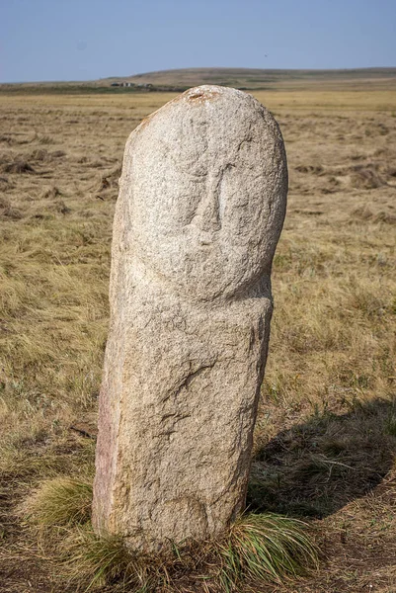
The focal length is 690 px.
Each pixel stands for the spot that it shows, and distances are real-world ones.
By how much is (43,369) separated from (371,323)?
2648 millimetres

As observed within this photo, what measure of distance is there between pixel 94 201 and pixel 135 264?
27.7 ft

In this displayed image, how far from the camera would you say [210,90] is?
2.44m

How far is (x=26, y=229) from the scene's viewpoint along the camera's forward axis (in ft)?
27.8

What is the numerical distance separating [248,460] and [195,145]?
4.21ft

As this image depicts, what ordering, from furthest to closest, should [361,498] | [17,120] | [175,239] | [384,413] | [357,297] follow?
1. [17,120]
2. [357,297]
3. [384,413]
4. [361,498]
5. [175,239]

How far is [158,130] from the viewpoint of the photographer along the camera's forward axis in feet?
7.82

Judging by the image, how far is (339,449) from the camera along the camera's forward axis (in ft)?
12.4

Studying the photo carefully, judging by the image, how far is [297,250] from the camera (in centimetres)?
798

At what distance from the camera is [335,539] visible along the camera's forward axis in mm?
3000

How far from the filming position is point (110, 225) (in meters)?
9.09

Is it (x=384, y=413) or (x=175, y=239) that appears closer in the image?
(x=175, y=239)

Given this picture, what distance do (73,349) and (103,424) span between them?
2.32m

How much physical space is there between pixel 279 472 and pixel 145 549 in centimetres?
106

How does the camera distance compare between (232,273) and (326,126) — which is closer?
(232,273)

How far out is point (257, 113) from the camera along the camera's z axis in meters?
2.46

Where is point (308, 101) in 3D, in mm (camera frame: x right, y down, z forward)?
(7981, -14073, 50031)

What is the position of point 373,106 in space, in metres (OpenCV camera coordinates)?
(10.77, -11.65, 42.50)

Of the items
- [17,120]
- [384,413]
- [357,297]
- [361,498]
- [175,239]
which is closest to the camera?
[175,239]

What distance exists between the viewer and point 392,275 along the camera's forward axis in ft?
23.2

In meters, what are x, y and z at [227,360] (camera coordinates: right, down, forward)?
(0.11, 0.24, 2.62)

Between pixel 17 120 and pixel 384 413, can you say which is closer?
pixel 384 413

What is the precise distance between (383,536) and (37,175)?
440 inches
